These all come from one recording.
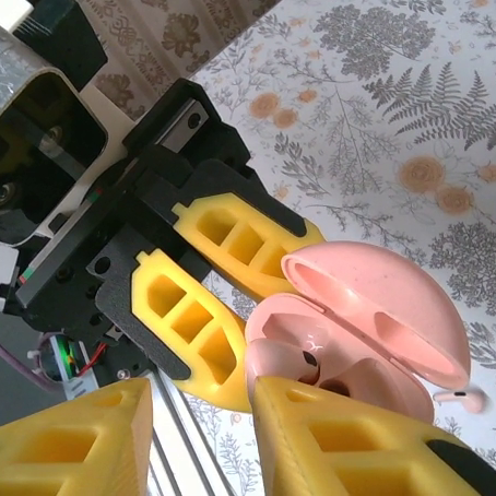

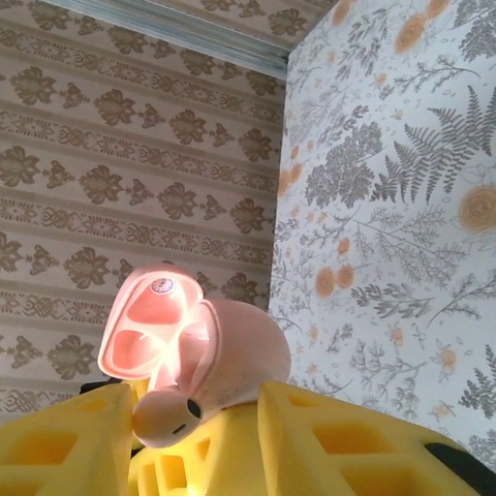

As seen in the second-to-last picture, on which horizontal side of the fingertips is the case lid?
right
